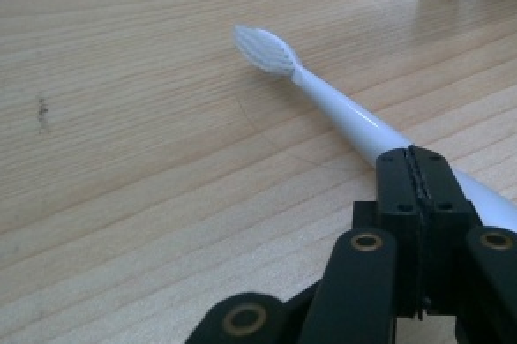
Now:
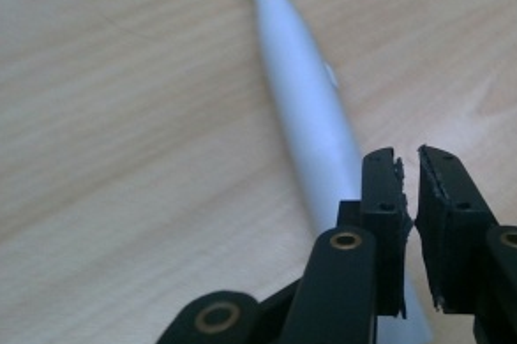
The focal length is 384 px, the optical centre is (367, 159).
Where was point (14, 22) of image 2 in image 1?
[154, 121]
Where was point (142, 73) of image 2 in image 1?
[300, 213]
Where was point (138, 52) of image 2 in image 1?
[296, 179]
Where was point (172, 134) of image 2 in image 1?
hidden
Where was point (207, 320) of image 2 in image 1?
on the gripper
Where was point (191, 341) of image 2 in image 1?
on the gripper
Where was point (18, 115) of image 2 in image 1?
[146, 263]
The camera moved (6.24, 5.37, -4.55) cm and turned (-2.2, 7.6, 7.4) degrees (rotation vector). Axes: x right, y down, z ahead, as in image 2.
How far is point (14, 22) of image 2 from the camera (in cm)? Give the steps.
Match in image 1: (154, 121)
Lens distortion: small
Without the rotation = (154, 121) rotated by (2.2, -7.6, -7.4) degrees = (76, 136)
Shift in y = 136 - 22 = 114 px
Pixels from centre = 136 - 159 = -23 px
Depth = (focal length * move down - pixels from centre * move ahead) / shift = (384 * 5.37 - (-23) * (-4.55)) / 114 = (2062.08 - 104.65) / 114 = 1957.43 / 114 = 17.2 cm
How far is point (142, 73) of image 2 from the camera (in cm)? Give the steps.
Match in image 1: (300, 213)
Lens distortion: small
Without the rotation = (300, 213) rotated by (2.2, -7.6, -7.4) degrees = (253, 211)
Shift in y = 211 - 73 = 138 px
Pixels from centre = 211 - 159 = 52 px
Depth = (focal length * move down - pixels from centre * move ahead) / shift = (384 * 5.37 - 52 * (-4.55)) / 138 = (2062.08 - (-236.6)) / 138 = 2298.68 / 138 = 16.7 cm
